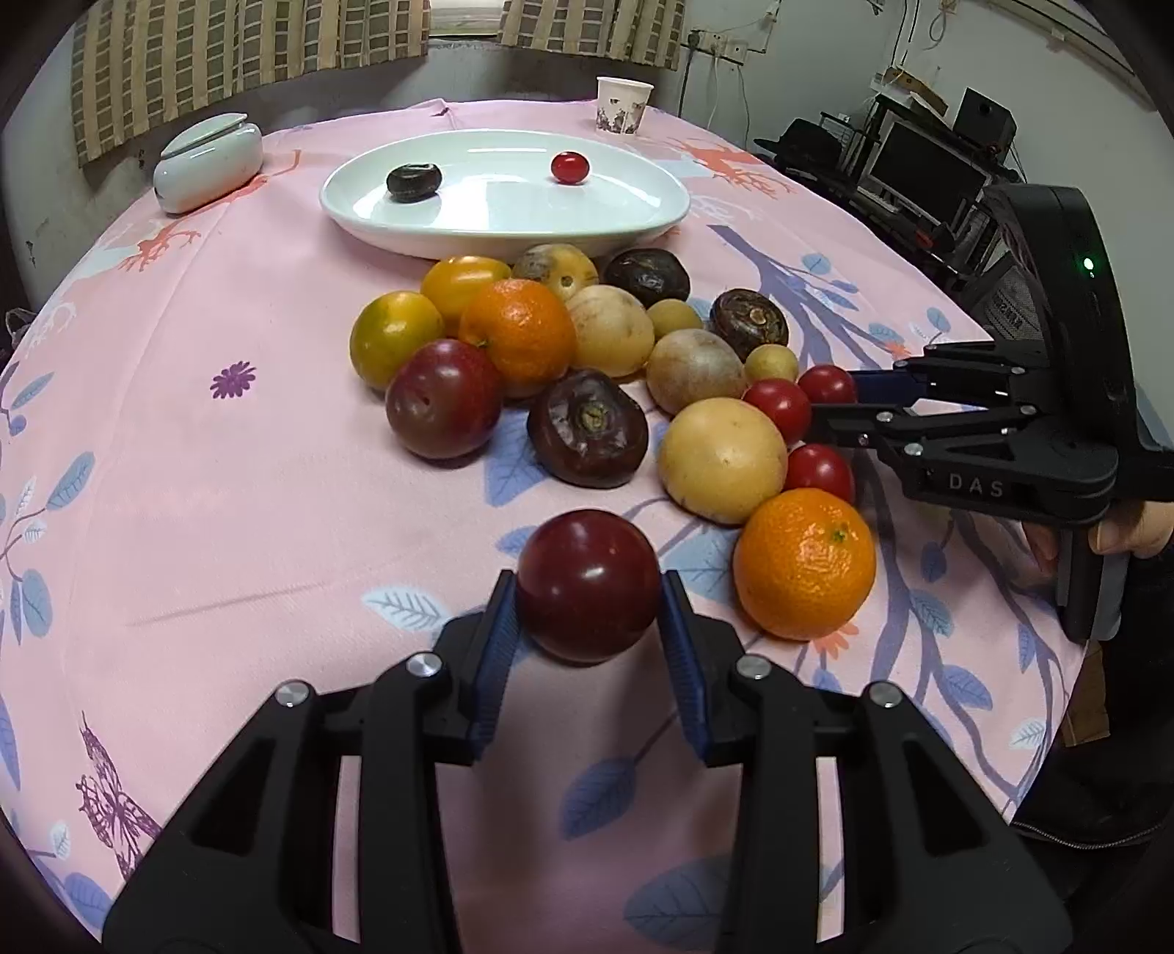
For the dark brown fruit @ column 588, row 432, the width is 4 centimeters.
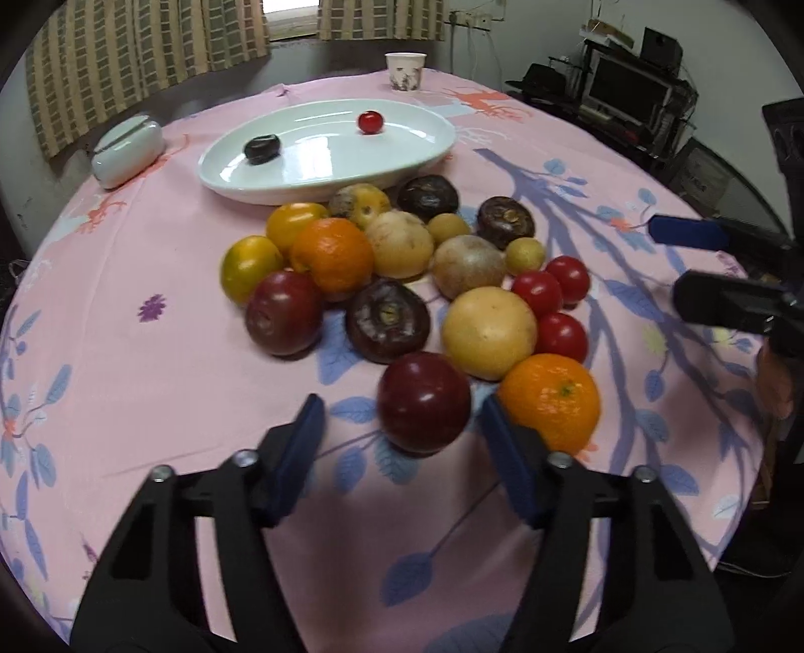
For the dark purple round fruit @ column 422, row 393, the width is 3 centimeters.
